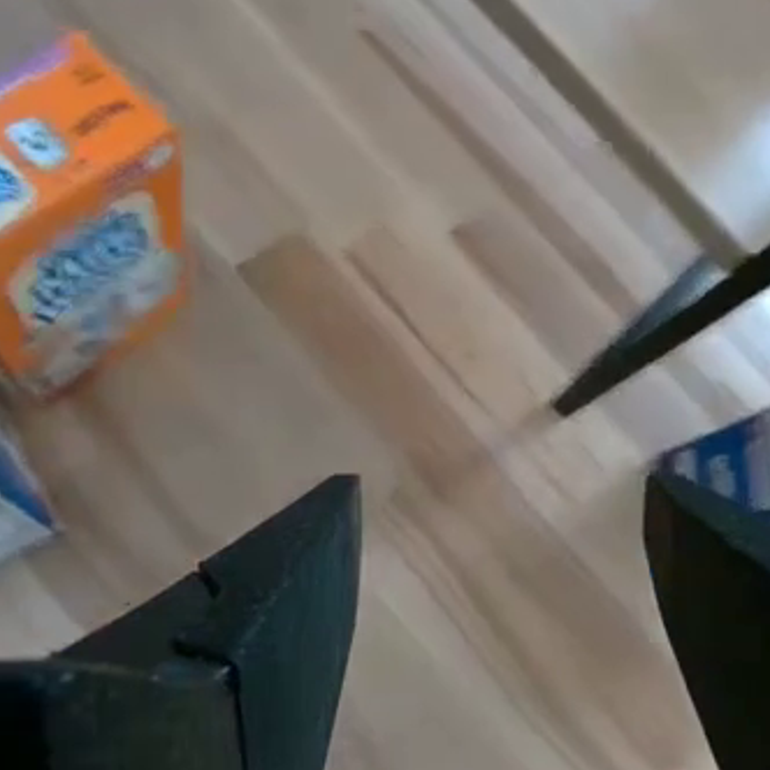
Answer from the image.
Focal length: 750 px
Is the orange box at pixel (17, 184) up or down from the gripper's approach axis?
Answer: Up
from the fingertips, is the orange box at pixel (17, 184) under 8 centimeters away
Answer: No
